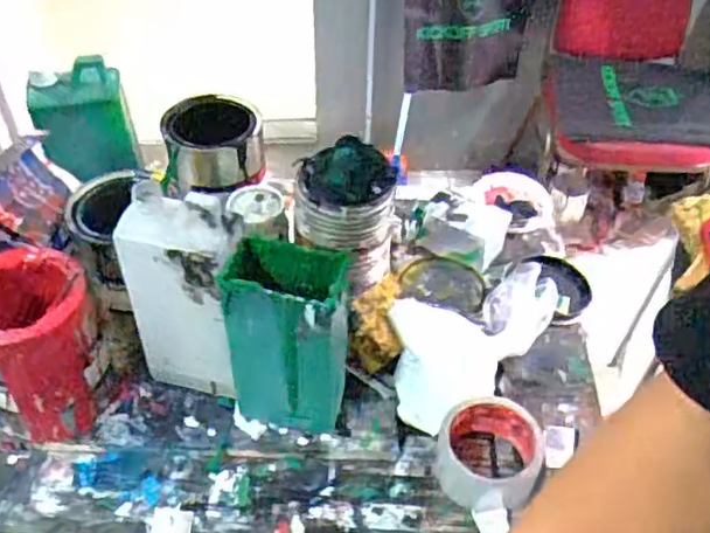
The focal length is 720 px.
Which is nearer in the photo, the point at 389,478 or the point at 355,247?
the point at 389,478

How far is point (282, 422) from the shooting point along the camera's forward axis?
0.677 meters

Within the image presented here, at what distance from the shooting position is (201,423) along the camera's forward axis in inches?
26.95

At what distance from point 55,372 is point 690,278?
3.270ft

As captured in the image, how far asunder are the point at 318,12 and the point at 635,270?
1216 mm

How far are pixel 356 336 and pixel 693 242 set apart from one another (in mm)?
799

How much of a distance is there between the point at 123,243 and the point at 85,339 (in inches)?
3.87

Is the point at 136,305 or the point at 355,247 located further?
the point at 355,247

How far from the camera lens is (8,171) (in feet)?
2.220

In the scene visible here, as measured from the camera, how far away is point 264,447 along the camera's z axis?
0.672 meters

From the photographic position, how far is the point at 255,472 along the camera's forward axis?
65.9 centimetres

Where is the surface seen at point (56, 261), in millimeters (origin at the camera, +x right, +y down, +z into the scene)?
(-260, -5, 630)

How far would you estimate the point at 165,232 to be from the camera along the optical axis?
0.578 m

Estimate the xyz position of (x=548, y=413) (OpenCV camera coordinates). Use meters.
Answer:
(0.193, 0.146, 0.717)

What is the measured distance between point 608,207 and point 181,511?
168.8 cm

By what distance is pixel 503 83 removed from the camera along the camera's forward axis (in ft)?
7.267

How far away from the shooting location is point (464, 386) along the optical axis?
68.1 cm

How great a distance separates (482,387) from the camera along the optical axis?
2.251 feet

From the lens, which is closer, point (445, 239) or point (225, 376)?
point (225, 376)

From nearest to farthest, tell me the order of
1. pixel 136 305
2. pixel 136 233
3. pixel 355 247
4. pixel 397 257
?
pixel 136 233, pixel 136 305, pixel 355 247, pixel 397 257

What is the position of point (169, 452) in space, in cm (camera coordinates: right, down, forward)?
(-17.2, 17.3, 66.9)

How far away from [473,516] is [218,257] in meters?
0.314

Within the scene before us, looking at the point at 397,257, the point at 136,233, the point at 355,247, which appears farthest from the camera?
the point at 397,257
